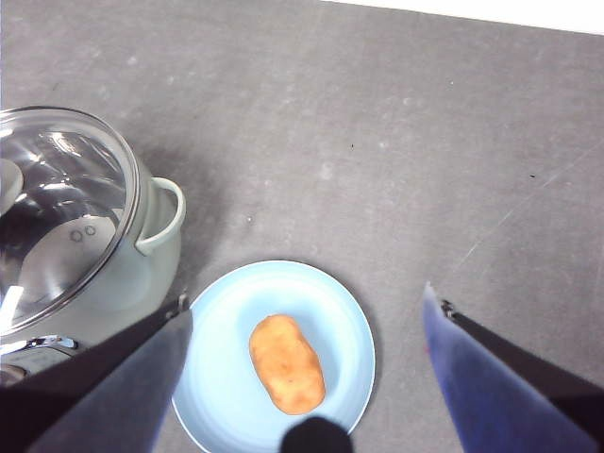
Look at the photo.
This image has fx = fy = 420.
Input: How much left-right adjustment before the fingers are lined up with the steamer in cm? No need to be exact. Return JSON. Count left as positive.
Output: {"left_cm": 15}
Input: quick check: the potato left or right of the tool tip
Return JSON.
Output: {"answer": "left"}
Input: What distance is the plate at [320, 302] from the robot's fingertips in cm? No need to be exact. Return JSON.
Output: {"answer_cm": 33}
